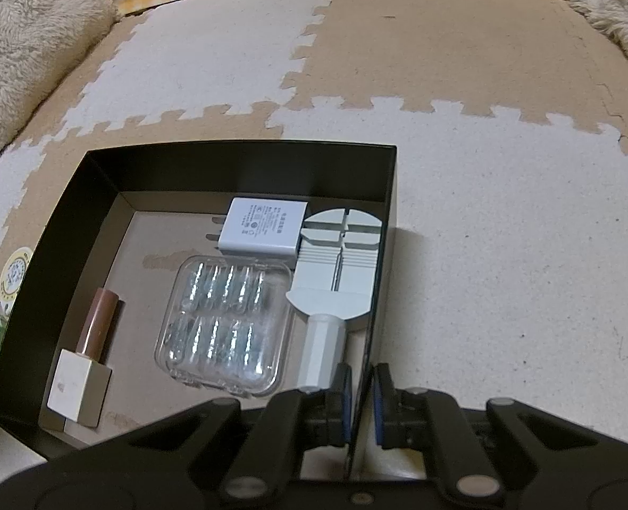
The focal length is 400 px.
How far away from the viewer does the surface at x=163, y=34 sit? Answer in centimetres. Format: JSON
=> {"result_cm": 43.5}
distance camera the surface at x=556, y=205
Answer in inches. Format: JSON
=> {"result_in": 8.7}
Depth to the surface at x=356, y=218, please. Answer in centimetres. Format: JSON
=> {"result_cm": 21.1}
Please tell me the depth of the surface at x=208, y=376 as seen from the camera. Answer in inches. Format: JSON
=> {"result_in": 7.7}
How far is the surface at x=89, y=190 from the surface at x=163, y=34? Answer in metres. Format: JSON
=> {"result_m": 0.326}
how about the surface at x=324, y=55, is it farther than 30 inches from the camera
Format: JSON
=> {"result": false}
